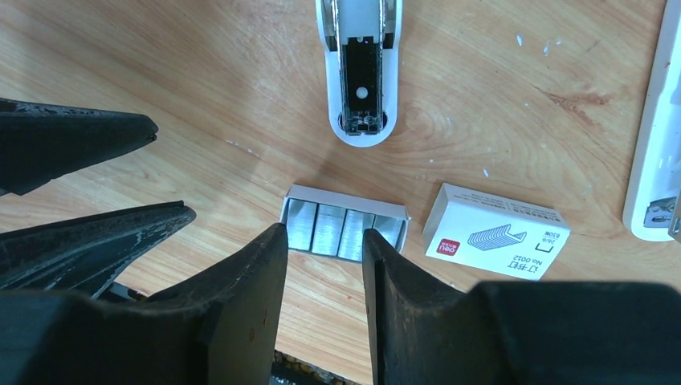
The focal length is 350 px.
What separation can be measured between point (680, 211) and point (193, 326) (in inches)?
6.82

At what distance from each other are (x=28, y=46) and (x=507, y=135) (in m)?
0.206

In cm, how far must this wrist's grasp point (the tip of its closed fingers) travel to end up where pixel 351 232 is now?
1.4

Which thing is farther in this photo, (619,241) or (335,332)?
(335,332)

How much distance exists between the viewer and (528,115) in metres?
0.140

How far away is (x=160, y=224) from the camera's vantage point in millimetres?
116

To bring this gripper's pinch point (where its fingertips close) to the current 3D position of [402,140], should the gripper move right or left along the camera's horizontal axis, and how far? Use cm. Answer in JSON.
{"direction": "right", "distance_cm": 3.4}

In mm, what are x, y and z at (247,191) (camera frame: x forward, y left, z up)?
(167, 43, 0)

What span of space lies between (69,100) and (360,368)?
0.215 m

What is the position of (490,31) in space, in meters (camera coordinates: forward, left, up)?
(0.128, -0.057, 0.059)

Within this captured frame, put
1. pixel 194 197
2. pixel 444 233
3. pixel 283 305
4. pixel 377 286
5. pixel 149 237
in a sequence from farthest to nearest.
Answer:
pixel 283 305, pixel 194 197, pixel 444 233, pixel 149 237, pixel 377 286

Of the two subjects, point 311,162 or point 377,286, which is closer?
point 377,286

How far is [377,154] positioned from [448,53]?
0.049m

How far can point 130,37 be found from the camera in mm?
140

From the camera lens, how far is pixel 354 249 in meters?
0.161

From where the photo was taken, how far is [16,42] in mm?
145

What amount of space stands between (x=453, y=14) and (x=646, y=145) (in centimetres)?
9.2

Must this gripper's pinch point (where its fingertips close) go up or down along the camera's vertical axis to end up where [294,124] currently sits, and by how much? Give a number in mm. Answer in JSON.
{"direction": "up", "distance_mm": 47}

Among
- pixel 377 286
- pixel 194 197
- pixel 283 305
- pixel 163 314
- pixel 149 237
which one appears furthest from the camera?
pixel 283 305

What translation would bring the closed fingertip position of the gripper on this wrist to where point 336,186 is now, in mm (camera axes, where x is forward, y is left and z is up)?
(12, -6, 20)

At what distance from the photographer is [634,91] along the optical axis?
0.132 m

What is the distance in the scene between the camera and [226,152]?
0.159 meters

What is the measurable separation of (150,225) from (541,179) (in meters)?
0.157

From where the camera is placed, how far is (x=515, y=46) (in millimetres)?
129

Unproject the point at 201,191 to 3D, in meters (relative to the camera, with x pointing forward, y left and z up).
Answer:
(0.170, 0.067, 0.000)

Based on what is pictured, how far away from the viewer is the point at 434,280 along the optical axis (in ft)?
0.283

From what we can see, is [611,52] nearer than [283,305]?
Yes
